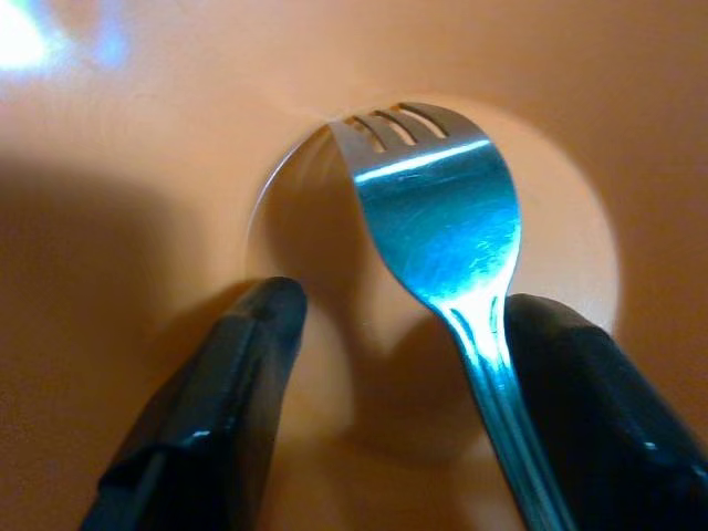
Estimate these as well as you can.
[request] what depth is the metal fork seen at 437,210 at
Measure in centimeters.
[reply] 9.0 centimeters.
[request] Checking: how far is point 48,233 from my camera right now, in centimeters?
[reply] 9.4 centimeters.
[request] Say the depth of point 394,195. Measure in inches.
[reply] 3.5 inches.
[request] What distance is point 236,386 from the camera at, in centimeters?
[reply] 6.4 centimeters.
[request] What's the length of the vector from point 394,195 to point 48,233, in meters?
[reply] 0.073 meters.
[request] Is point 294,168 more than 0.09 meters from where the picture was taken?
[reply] Yes.
